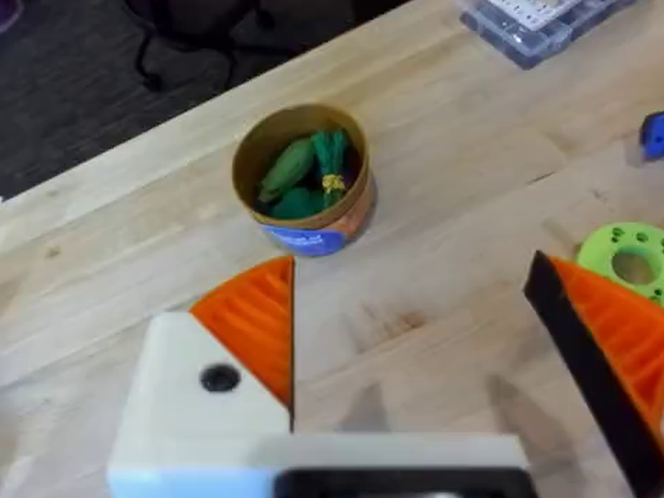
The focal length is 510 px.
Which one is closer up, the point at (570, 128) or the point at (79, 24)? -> point at (570, 128)
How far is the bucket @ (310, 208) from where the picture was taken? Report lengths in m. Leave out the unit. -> 0.519
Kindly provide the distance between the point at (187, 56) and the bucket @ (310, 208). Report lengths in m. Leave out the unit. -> 1.794
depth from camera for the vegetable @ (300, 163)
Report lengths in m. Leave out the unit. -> 0.531
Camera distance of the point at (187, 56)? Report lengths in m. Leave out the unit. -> 2.052
